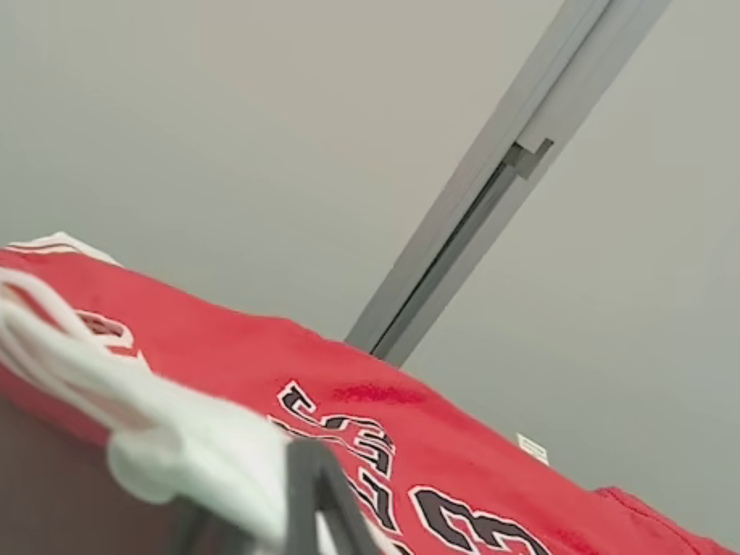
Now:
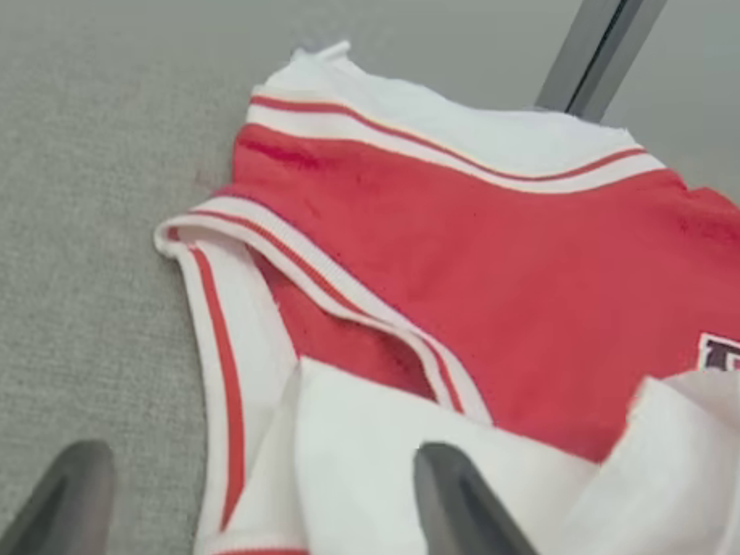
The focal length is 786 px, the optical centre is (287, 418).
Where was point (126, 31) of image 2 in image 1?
out of view
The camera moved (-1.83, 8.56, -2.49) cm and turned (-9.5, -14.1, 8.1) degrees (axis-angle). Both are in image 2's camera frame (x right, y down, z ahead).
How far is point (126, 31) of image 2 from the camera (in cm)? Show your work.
In image 1: out of view, so can't triangulate
Depth ≈ 32.7 cm
